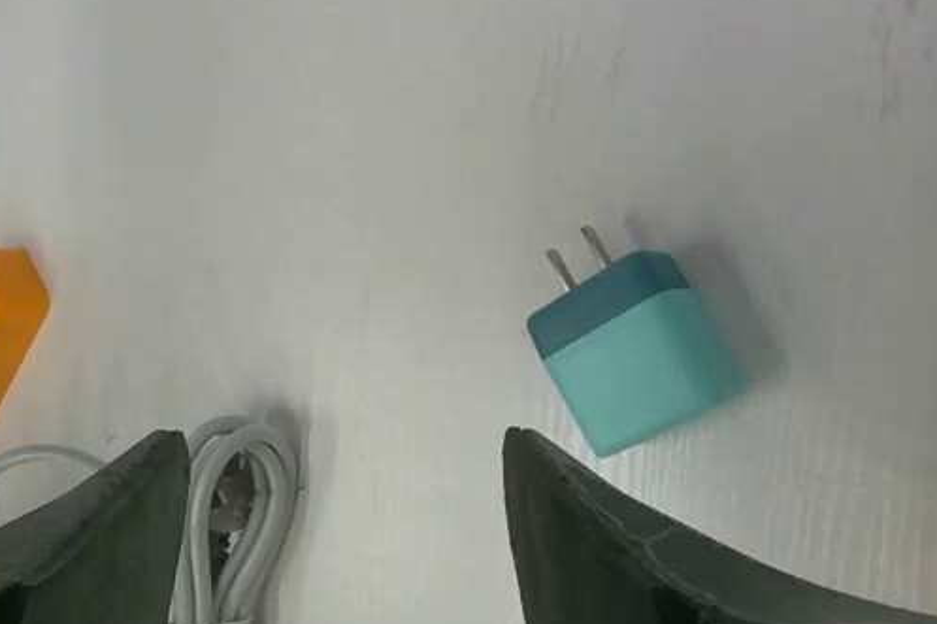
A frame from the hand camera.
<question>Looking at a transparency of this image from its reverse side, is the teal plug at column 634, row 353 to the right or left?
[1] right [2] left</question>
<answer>[2] left</answer>
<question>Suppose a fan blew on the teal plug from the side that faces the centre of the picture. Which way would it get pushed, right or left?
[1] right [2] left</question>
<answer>[1] right</answer>
